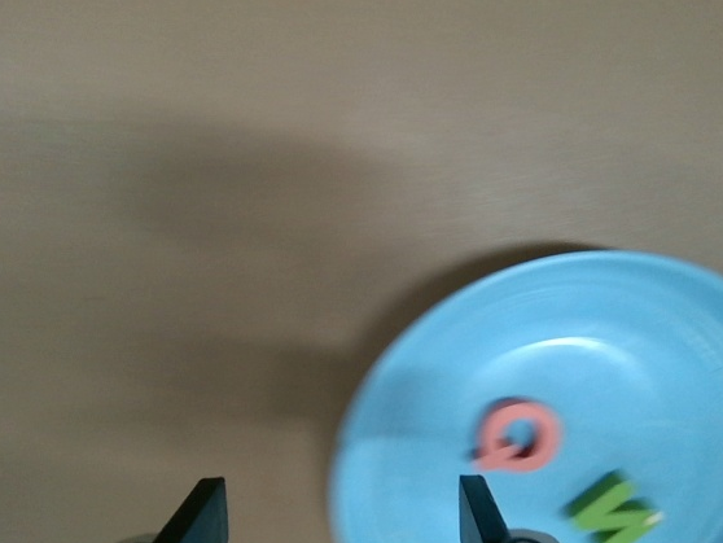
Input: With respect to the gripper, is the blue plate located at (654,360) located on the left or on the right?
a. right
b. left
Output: a
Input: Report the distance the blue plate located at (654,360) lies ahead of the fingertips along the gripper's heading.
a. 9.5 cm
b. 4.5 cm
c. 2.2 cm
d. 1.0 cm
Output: b
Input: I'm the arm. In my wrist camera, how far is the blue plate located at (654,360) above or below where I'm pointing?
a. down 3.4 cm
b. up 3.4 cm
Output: b
